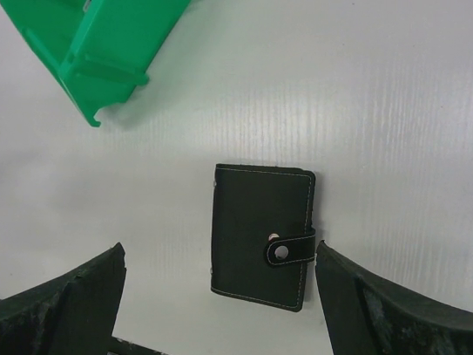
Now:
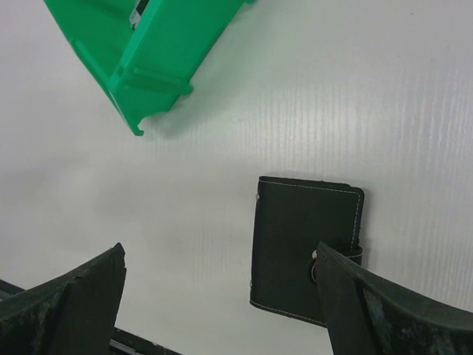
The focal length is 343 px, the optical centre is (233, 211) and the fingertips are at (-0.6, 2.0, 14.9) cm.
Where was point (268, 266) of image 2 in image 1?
[227, 252]
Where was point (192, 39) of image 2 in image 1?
[146, 28]
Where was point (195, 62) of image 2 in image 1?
[150, 52]
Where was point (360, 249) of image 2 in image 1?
[313, 230]
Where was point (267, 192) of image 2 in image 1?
[224, 178]
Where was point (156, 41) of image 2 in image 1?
[107, 27]
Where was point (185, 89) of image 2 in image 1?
[142, 79]
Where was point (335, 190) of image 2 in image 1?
[288, 174]
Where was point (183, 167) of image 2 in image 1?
[141, 158]
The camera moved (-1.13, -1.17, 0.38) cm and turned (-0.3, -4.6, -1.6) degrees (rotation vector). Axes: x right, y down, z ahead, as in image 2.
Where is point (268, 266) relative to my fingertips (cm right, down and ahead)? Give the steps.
In image 1: (227, 252)
Lens distortion: small
With the camera's turn undone = (227, 252) rotated by (0.3, 4.6, 1.6) degrees = (253, 250)
Parallax in y = 250 - 266 = -16 px
Pixels from centre = 250 - 211 = 39 px
Depth = (focal length * move down - pixels from centre * move ahead) / parallax = (343 * (-1.17) - 39 * 0.38) / (-16) = (-401.31 - 14.82) / (-16) = -416.13 / (-16) = 26.0 cm
Right of the camera = (x - centre x) * depth / focal length = (268 - 233) * 26.0 / 343 = 2.7 cm
Down from the camera = (y - centre y) * depth / focal length = (266 - 211) * 26.0 / 343 = 4.2 cm
From the fingertips = (right, down, depth) - fingertips = (2.7, 4.2, 26.0) - (-0.6, 2.0, 14.9) = (3.3, 2.2, 11.1) cm
Would the fingertips close on that exact spot? no
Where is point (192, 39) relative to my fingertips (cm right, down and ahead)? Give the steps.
In image 1: (146, 28)
Lens distortion: small, but the parallax is too slight for a reliable depth
Estimated depth ~ 26.2 cm
Right of the camera = (x - centre x) * depth / focal length = (192 - 233) * 26.2 / 343 = -3.1 cm
Down from the camera = (y - centre y) * depth / focal length = (39 - 211) * 26.2 / 343 = -13.1 cm
From the fingertips = (right, down, depth) - fingertips = (-3.1, -13.1, 26.2) - (-0.6, 2.0, 14.9) = (-2.5, -15.1, 11.3) cm
Would the fingertips close on that exact spot? no
